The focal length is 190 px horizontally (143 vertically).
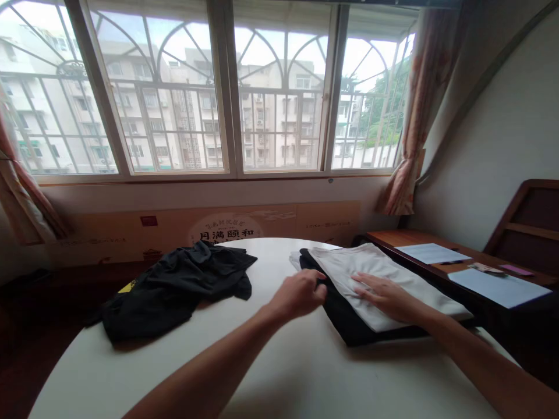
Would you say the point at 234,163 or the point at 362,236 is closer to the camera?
the point at 234,163

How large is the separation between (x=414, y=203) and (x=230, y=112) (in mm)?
1732

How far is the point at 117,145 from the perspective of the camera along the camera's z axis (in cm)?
105.9

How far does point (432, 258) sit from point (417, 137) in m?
1.14

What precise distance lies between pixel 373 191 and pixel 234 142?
1305 mm

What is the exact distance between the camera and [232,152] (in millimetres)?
1280

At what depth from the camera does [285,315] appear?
0.30 meters

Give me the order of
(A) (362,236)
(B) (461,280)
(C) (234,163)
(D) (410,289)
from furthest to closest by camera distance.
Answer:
(A) (362,236)
(C) (234,163)
(B) (461,280)
(D) (410,289)

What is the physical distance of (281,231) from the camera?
1611 mm

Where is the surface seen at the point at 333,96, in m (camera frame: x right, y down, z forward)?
(0.371, -1.049, 1.363)

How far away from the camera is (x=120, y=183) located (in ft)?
3.79

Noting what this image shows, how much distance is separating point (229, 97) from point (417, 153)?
4.831ft

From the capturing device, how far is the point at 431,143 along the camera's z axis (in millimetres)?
1595

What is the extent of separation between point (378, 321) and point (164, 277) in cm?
50.1

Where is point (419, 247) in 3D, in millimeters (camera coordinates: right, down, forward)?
(881, 324, 1297)

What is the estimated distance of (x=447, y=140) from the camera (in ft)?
4.97

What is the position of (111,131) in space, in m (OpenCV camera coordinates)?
(-1.022, -0.628, 1.023)

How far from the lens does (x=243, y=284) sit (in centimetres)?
48.0

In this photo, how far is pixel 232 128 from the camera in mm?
1228

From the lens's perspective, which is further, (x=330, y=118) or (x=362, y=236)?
(x=362, y=236)

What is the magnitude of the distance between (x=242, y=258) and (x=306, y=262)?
19.9cm

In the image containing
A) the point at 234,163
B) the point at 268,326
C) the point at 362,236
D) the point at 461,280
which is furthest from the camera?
the point at 362,236
